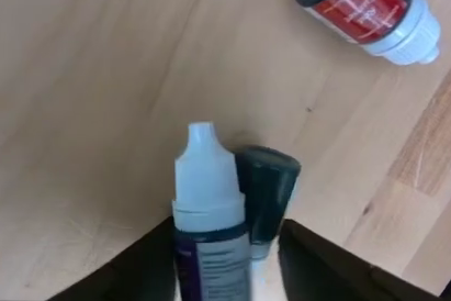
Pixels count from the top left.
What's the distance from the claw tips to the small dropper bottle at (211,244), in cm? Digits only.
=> 2.6
